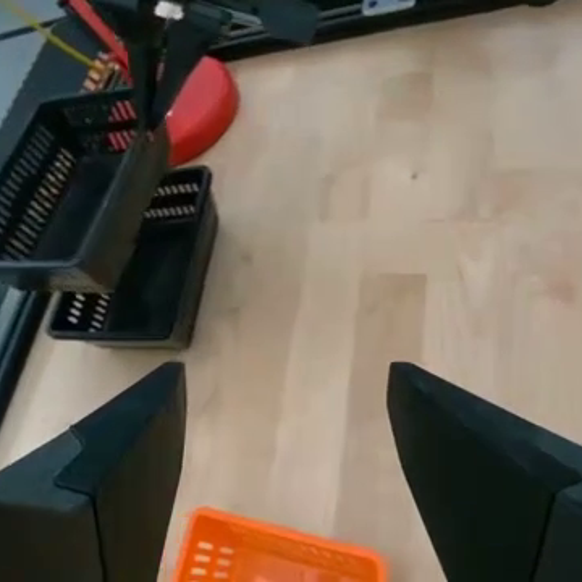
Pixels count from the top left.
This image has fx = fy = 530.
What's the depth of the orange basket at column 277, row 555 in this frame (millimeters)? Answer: The depth is 325mm.
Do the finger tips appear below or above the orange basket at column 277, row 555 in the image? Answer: The finger tips appear above the orange basket at column 277, row 555 in the image.
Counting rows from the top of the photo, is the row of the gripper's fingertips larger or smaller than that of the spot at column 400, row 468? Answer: The row number is smaller for the gripper's fingertips.
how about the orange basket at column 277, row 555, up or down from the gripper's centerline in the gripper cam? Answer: I'd say down.
